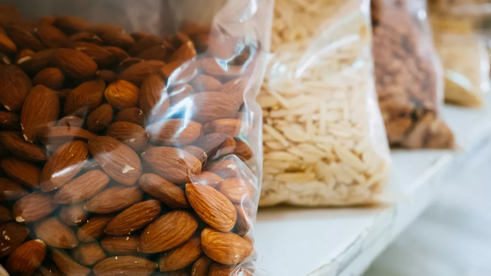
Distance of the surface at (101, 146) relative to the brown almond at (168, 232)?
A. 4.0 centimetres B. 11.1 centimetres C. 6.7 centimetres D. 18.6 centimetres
A.
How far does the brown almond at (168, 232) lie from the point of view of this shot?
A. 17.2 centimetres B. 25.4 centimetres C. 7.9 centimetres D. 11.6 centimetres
A.
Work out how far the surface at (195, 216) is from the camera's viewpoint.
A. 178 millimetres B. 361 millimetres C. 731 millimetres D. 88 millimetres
A.
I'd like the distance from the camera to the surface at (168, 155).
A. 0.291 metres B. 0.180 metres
B.
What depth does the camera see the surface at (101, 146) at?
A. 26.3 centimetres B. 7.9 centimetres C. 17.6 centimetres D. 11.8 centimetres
C.
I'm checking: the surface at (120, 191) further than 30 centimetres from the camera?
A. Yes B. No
B.
